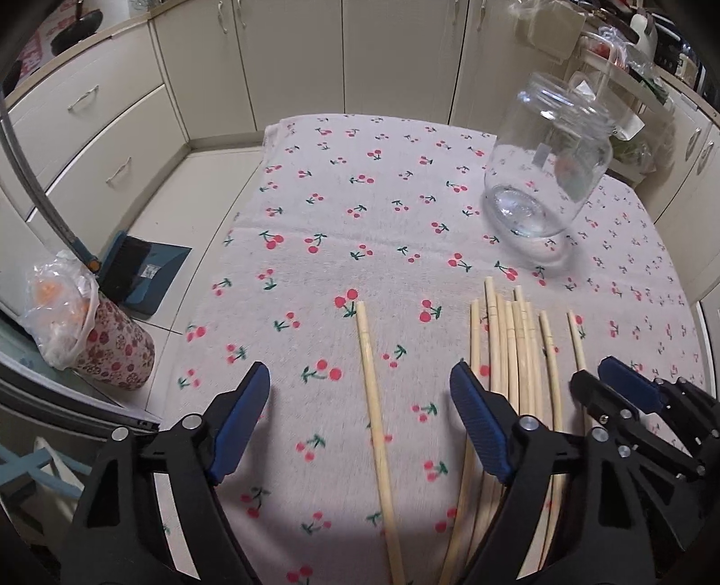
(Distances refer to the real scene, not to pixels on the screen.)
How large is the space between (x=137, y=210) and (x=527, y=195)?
1.205m

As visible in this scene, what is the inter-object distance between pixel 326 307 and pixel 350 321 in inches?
0.63

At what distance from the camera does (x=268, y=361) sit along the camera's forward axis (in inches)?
5.31

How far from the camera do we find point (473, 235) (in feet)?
0.605

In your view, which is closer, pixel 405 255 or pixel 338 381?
pixel 338 381

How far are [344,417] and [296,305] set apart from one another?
0.218 ft

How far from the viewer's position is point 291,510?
0.315 ft

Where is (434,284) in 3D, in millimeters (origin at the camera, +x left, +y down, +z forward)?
(-46, -5, 162)

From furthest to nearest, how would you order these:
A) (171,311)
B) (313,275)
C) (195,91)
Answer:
(195,91) > (171,311) > (313,275)

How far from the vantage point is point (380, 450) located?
0.369ft

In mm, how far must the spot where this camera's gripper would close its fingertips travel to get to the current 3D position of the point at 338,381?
13

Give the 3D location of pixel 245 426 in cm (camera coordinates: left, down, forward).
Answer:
(4.0, 4.7, 8.3)

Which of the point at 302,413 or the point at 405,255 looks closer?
the point at 302,413

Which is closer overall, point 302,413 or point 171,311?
point 302,413

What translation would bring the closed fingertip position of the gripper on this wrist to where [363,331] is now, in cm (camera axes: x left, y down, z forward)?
(-0.3, -1.5, 1.2)

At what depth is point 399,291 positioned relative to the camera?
15.8cm

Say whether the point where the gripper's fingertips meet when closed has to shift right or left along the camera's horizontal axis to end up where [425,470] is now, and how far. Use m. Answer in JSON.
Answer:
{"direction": "right", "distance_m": 0.032}

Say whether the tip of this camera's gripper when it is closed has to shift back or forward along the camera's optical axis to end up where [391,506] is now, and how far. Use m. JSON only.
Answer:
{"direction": "back", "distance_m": 0.032}

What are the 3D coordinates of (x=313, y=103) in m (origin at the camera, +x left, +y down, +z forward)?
(0.161, -0.686, 0.830)

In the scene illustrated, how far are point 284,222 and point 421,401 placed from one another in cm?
14.3

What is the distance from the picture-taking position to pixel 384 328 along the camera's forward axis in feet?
0.482

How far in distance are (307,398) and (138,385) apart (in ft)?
2.215

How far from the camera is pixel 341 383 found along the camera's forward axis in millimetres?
131

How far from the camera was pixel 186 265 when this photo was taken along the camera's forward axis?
2.306 ft

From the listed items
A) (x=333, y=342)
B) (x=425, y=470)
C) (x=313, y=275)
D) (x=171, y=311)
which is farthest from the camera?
(x=171, y=311)

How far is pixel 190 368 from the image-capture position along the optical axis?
0.129m

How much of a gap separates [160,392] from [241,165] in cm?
85.3
